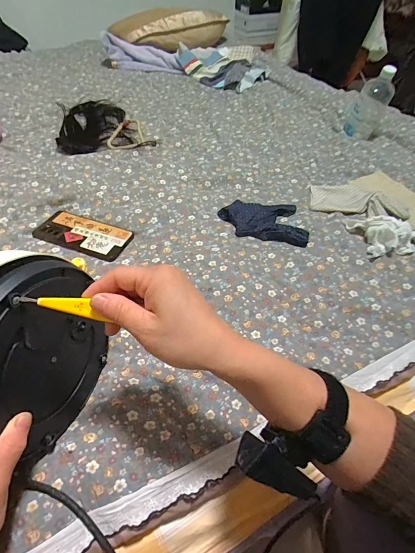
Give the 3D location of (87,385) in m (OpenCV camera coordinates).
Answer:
(-0.148, 0.135, 0.381)

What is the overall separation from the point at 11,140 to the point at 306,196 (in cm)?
73.9

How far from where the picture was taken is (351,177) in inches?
27.30

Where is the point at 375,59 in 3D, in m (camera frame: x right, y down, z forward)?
(0.863, -1.115, 1.589)

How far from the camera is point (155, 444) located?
0.342 metres

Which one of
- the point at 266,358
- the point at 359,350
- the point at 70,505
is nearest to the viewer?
the point at 266,358

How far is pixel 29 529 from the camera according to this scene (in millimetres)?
293

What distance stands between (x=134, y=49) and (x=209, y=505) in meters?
1.362

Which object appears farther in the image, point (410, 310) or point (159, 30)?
point (159, 30)

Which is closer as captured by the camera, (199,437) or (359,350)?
(199,437)

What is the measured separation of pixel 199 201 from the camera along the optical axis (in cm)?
61.5

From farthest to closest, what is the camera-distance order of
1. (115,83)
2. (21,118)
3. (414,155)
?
1. (115,83)
2. (21,118)
3. (414,155)

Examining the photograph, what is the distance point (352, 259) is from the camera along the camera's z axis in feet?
1.736

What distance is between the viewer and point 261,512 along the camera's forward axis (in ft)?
1.200

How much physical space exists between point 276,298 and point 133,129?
2.066 feet

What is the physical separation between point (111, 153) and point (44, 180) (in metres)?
0.167

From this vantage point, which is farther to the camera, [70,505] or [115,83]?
[115,83]

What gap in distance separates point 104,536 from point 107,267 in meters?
0.340

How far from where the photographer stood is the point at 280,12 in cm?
211.8

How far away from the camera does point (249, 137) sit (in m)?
0.809

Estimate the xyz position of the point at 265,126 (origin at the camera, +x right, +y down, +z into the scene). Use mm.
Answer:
(161, -419, 864)

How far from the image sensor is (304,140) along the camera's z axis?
804mm

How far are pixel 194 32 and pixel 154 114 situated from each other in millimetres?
621
